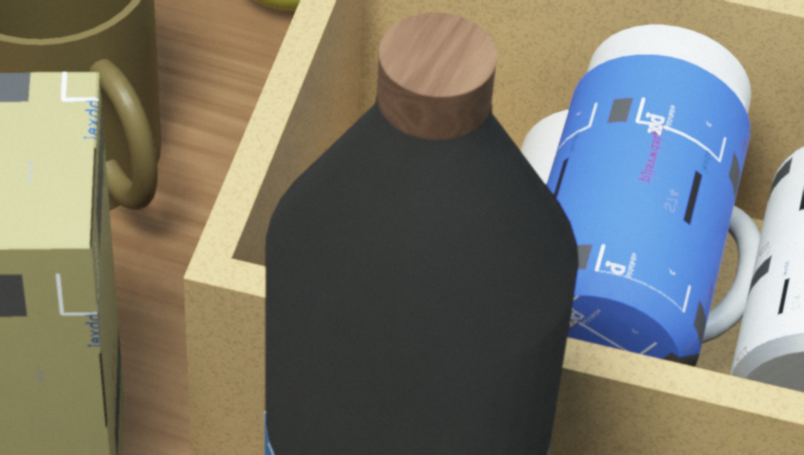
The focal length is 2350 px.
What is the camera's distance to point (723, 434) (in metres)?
0.780

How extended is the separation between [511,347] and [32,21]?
16.21 inches

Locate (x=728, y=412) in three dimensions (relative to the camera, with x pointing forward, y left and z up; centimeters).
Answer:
(77.0, -10.7, -6.1)

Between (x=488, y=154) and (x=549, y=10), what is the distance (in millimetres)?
313

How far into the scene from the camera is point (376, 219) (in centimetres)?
61.7

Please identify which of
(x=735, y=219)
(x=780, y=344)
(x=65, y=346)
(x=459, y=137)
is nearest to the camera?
(x=459, y=137)

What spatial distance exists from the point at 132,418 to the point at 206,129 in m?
0.152

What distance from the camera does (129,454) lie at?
2.919 feet

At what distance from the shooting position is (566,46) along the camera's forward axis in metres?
0.931

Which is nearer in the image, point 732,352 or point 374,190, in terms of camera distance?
point 374,190

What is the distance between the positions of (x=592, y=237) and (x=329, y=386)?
0.174 meters

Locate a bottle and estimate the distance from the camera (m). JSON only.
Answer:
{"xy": [418, 271], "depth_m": 0.619}

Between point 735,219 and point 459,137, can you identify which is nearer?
point 459,137

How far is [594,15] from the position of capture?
0.914 meters

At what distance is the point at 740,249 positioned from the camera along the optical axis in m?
0.898

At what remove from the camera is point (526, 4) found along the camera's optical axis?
919 millimetres

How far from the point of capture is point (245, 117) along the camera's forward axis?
1.004 m

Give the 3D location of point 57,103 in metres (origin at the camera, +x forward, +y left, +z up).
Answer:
(0.761, 0.111, 0.040)
